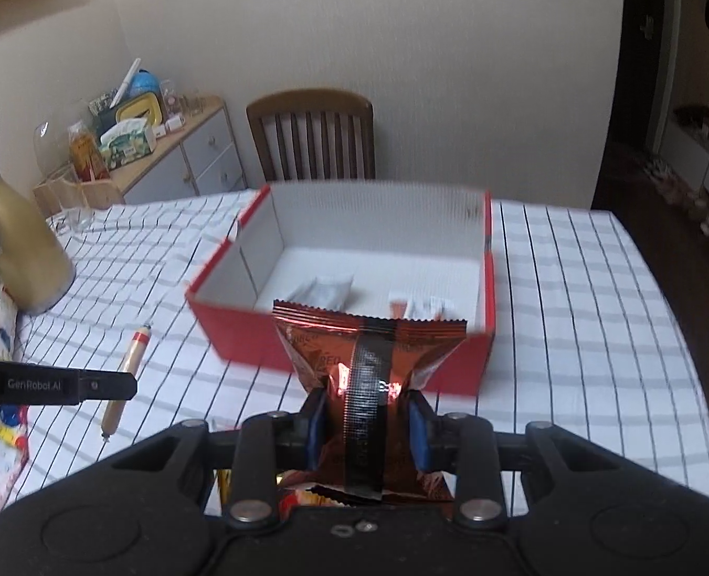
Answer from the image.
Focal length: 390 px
**I'd like the distance from the camera to the spot at pixel (584, 341). Use centimetres. Format: JSON**
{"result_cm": 38.6}

**Locate a shiny copper-red snack bag with one point. Format: JSON**
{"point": [371, 354]}

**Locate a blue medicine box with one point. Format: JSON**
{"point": null}

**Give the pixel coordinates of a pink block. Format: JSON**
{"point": null}

**Along the viewing direction, how far away is the spot at pixel (393, 51), in centimetres? Format: JSON**
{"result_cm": 101.8}

